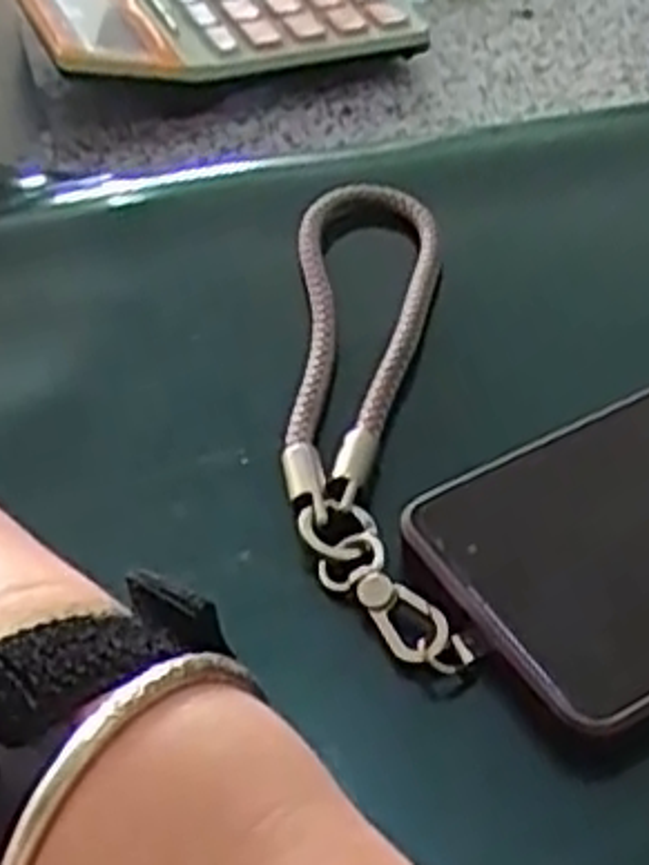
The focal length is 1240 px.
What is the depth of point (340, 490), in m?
0.348
